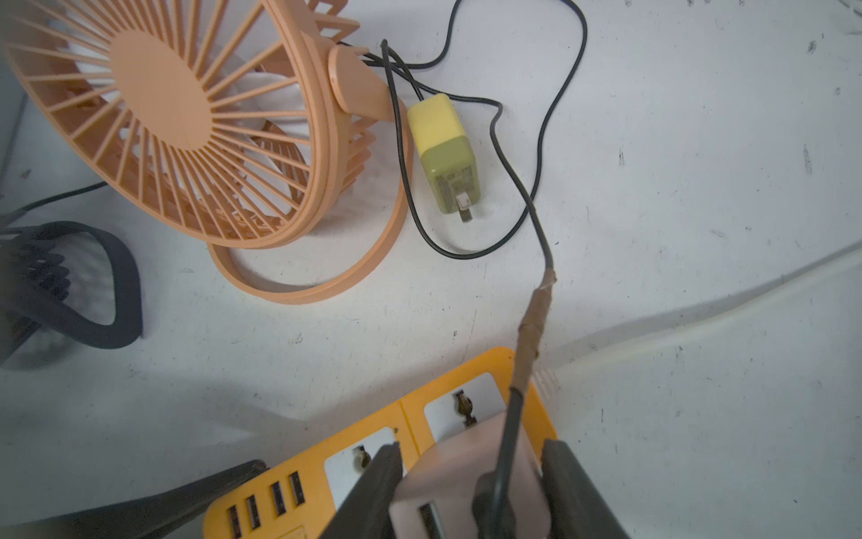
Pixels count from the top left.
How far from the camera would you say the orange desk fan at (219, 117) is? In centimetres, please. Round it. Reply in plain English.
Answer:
The orange desk fan at (219, 117) appears at a camera distance of 12 cm.
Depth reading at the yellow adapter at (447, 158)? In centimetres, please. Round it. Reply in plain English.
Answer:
In this image, the depth of the yellow adapter at (447, 158) is roughly 15 cm.
